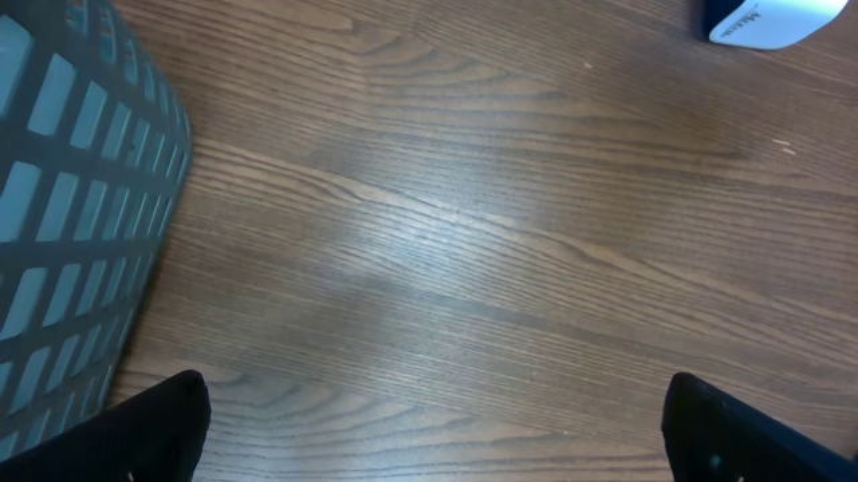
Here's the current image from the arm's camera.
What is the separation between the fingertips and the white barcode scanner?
Approximately 44.7 centimetres
